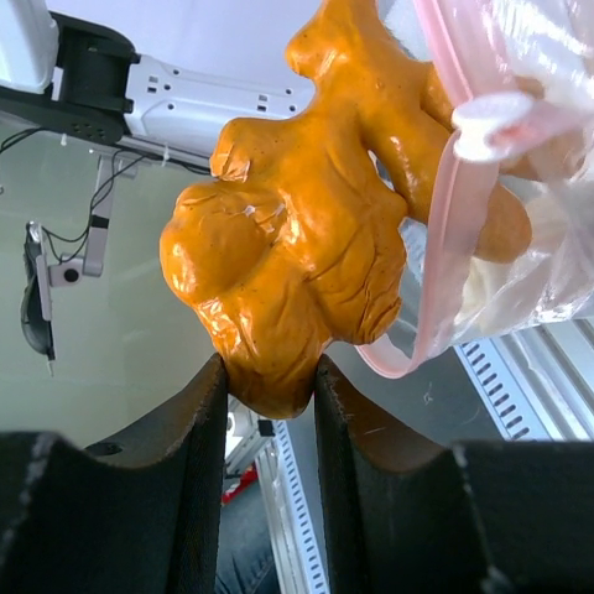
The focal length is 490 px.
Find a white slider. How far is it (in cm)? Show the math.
Location: (494, 111)
Endpoints: (492, 94), (497, 160)
Apparent span = √((497 − 492)² + (160 − 94)²) = 66 px
Actual span ≈ 1.8 cm
Depth = focal length × actual span / apparent span = 490 × 1.8 / 66 = 13.4 cm
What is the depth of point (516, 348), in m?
0.43
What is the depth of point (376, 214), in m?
0.14
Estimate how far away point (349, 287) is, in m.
0.14
